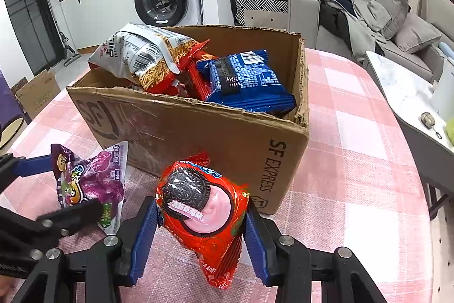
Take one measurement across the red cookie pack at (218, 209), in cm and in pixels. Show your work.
Real span ≈ 4.6 cm
Opposite edges: (178, 242), (245, 188)
Span in pixels = sqrt((245 - 178)^2 + (242 - 188)^2) = 86 px
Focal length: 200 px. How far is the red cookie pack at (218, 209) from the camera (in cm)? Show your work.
Distance = focal length * real span / span in pixels = 200 * 4.6 / 86 = 10.7 cm
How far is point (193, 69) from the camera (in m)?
0.178
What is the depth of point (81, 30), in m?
2.039
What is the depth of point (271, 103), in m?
0.132
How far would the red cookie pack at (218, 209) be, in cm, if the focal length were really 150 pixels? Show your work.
Distance = focal length * real span / span in pixels = 150 * 4.6 / 86 = 8.0 cm
